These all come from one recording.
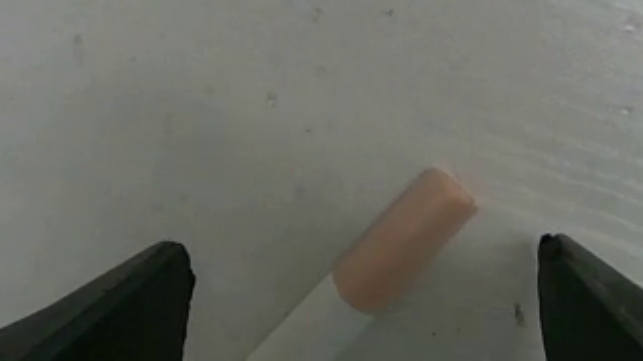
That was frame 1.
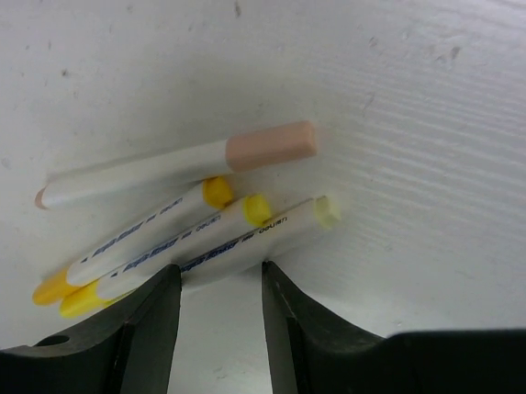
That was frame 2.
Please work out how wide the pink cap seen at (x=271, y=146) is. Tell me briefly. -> About 12 mm, judging by the image.
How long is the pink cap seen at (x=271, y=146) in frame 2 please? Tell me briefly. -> close to 31 mm
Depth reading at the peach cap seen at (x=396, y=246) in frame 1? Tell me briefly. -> 160 mm.
